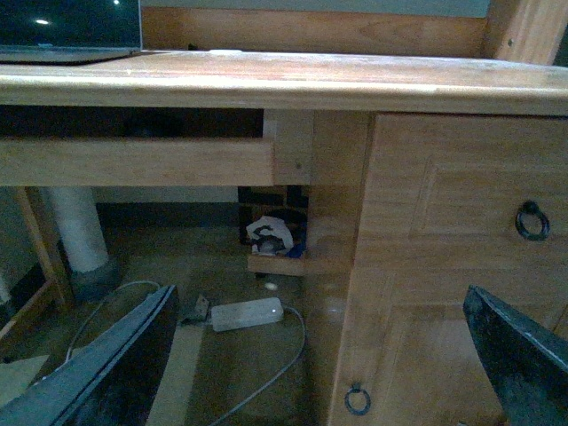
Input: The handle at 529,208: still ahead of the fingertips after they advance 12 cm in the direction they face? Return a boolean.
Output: true
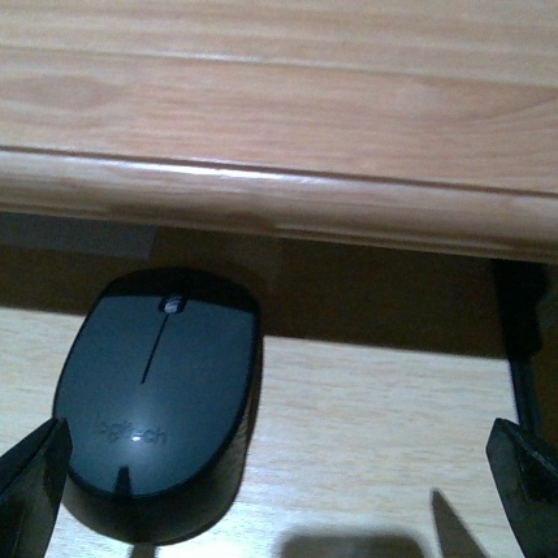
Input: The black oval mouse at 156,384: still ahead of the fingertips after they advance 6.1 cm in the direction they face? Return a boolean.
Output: false
